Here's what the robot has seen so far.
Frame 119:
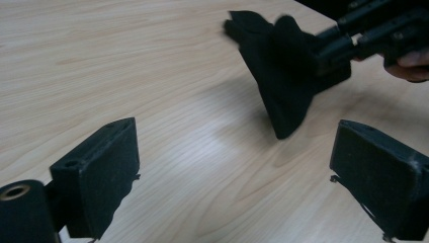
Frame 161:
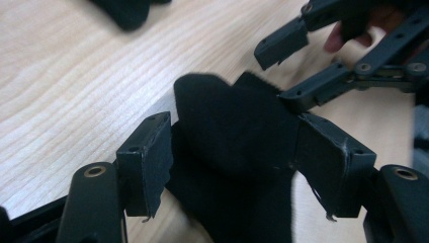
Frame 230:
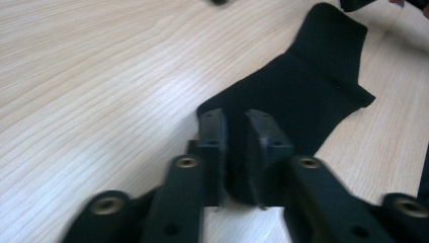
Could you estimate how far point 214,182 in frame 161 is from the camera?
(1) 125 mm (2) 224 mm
(1)
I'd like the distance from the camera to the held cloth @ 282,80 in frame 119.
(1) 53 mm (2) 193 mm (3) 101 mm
(2)
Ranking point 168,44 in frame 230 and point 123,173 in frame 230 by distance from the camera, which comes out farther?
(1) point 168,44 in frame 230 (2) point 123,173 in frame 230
(1)
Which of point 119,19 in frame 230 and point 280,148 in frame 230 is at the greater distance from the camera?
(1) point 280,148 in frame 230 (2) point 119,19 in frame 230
(2)
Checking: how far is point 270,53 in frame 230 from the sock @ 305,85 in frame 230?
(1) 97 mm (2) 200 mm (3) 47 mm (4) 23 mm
(3)
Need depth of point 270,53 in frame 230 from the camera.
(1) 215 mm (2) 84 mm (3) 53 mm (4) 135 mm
(1)
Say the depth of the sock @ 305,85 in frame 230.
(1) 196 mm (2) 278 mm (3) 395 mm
(1)
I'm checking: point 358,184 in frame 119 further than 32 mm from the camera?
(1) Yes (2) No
(1)
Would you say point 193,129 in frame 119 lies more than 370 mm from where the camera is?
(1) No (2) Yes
(1)
